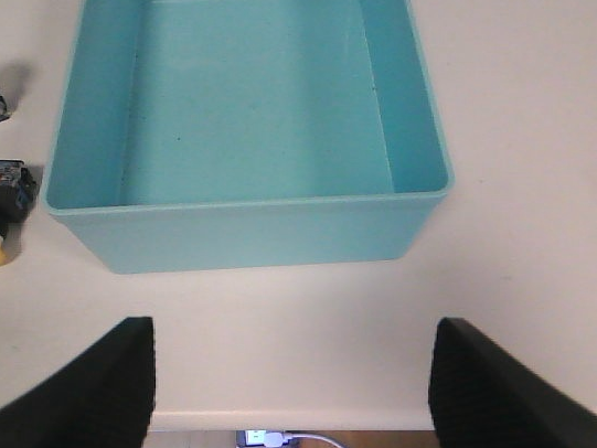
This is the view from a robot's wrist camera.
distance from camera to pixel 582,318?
38.5 centimetres
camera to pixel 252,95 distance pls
47.8 centimetres
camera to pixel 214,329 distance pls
38.2 centimetres
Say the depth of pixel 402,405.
35.7 centimetres
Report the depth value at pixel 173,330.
38.1 centimetres
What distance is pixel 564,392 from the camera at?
36.1 centimetres
